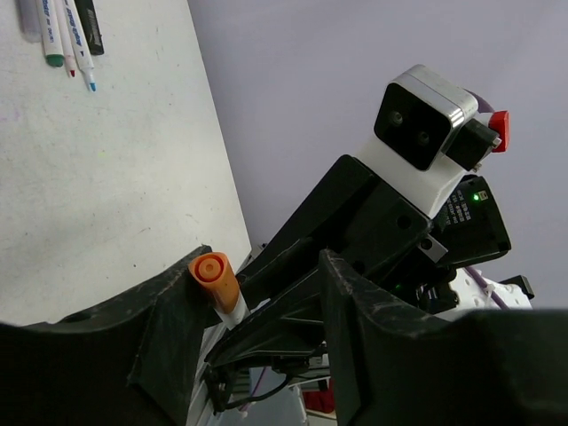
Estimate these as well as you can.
The approach depth from the fingertips to the white pen @ (83,58) is about two hundred forty-two millimetres.
The left/right displacement of the white pen @ (83,58) relative to the tool tip is one hundred eighty-one millimetres to the left.
The gap between the jaw tips and the orange cap @ (211,270) is about forty-four millimetres.
